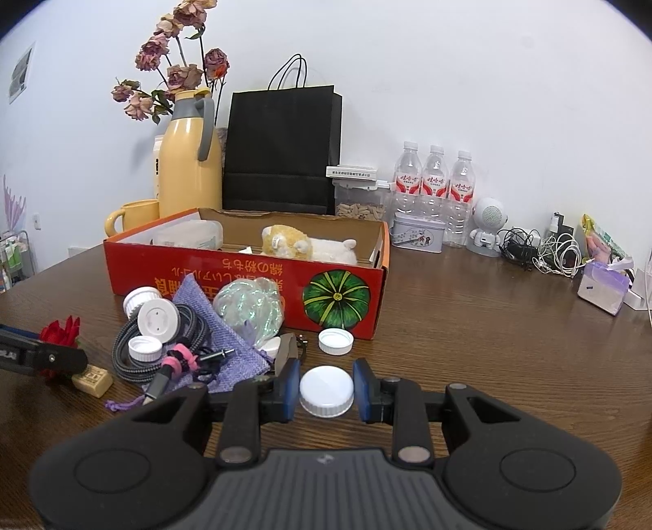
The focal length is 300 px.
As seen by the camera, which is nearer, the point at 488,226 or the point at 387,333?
the point at 387,333

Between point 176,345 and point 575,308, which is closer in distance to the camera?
point 176,345

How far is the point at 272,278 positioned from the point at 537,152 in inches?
28.25

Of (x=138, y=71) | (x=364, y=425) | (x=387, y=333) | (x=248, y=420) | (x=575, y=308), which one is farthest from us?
(x=138, y=71)

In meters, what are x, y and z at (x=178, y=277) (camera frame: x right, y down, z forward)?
(-0.152, -0.017, 0.286)

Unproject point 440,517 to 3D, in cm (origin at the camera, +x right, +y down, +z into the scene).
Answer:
(1.9, 3.7, 3.8)

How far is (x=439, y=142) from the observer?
61.1cm

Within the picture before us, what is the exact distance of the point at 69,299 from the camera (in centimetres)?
29.8

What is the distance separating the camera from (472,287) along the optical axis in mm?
425

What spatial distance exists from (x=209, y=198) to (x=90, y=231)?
0.834 metres

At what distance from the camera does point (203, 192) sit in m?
0.541

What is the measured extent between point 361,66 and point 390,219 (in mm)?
392

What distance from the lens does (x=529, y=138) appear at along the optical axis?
0.545 m

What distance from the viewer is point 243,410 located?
0.076 meters

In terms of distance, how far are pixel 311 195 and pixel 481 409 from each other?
1.946 ft

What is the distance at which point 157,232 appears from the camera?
389 mm

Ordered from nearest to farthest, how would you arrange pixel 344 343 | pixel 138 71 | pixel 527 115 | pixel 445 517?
pixel 445 517
pixel 344 343
pixel 527 115
pixel 138 71

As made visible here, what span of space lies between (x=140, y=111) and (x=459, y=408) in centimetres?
77.6

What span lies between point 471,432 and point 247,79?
0.861 meters

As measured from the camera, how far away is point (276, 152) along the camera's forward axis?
60.1cm

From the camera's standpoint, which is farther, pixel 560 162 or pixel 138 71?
pixel 138 71

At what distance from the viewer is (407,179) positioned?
621 millimetres

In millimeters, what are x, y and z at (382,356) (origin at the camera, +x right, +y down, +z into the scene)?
(49, 55, 258)
